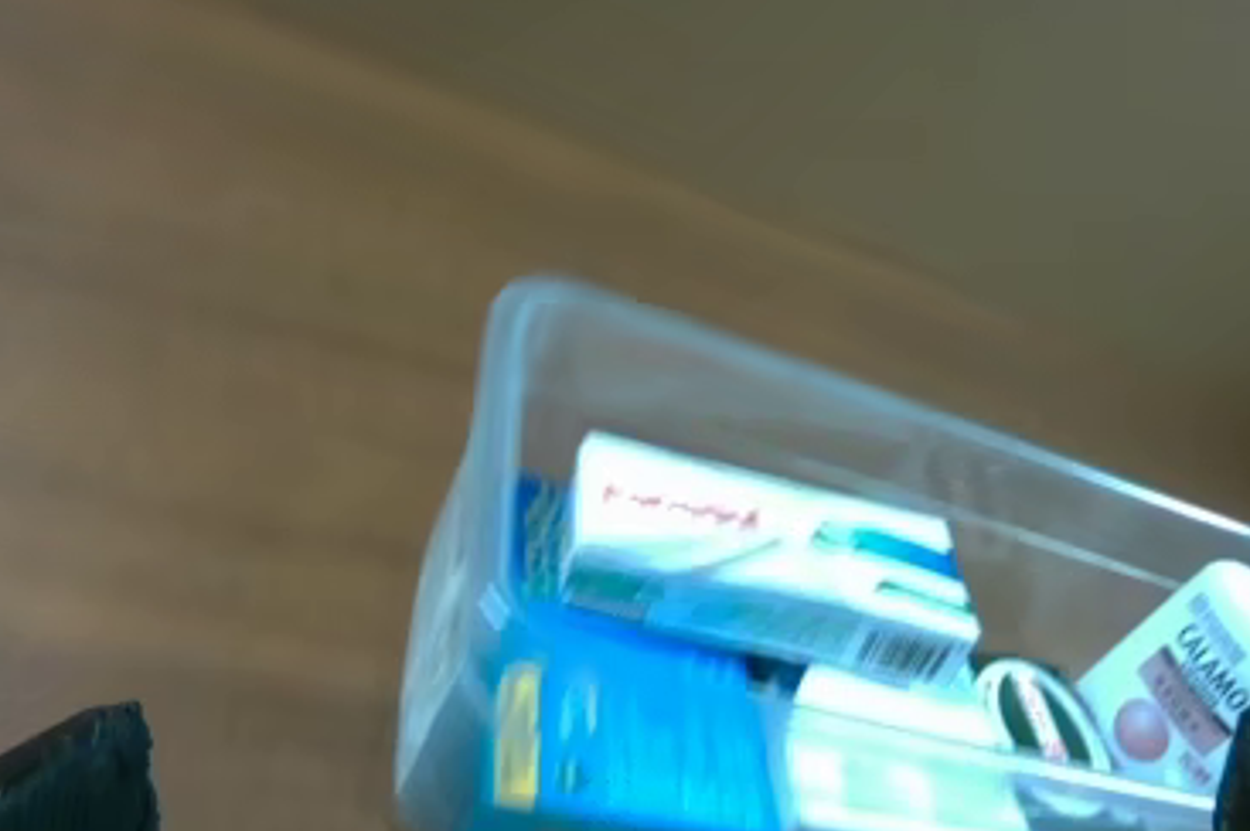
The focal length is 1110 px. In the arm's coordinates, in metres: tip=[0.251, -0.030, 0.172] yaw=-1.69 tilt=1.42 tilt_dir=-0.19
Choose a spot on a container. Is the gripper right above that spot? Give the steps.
Container: at (1081, 543)
Spot straight below the gripper: below the picture
Gap right in the picture: about 0.206 m
Gap up in the picture: about 0.225 m
Picture right, in the arm's axes = (cos(yaw), sin(yaw)) = (cos(-1.69), sin(-1.69)) = (-0.119, -0.993)
Picture up, in the arm's axes = (-sin(yaw), cos(yaw)) = (0.993, -0.119)
Move = gap right * picture right + gap up * picture up = 0.206 * (-0.119, -0.993) + 0.225 * (0.993, -0.119) = (0.199, -0.231) m
Target = tip + move = (0.251, -0.030) + (0.199, -0.231) = (0.450, -0.261) m
Distance to move = sqrt(0.199^2 + (-0.231)^2) = 0.305 m
Lined up (within 0.02 m)? 0.305 >= 0.02, so no
